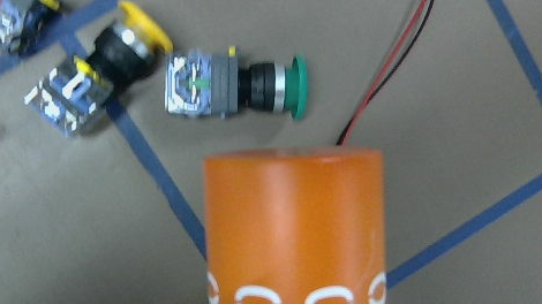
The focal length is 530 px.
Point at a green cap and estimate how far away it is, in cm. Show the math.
Location: (295, 76)
Endpoints: (295, 119), (297, 55)
Size in pixels = sqrt((297 - 295)^2 + (119 - 55)^2) = 64 px
True size ≈ 3.5 cm
Depth = focal length * true size / size in pixels = 530 * 3.5 / 64 = 29.0 cm
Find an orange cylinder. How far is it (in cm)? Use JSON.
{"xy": [295, 215], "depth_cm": 11.5}
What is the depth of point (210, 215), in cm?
12.8
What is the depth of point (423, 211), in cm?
34.6
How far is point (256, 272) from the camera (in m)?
0.12
